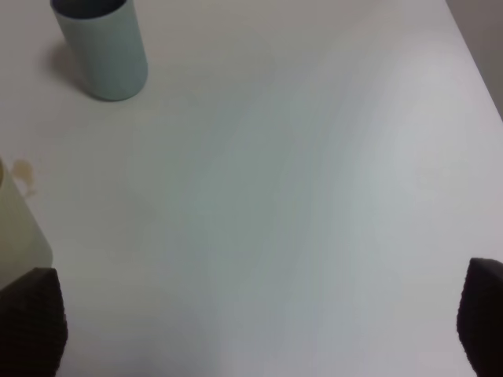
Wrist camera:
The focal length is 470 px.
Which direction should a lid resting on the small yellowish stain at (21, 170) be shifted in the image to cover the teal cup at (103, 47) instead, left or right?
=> Right.
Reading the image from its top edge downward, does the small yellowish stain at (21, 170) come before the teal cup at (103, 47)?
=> No.
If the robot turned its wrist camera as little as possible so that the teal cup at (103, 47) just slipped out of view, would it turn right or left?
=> Right.
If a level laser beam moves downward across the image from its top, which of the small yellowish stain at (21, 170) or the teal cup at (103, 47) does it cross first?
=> The teal cup.
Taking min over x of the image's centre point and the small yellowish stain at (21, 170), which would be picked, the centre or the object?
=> The object.
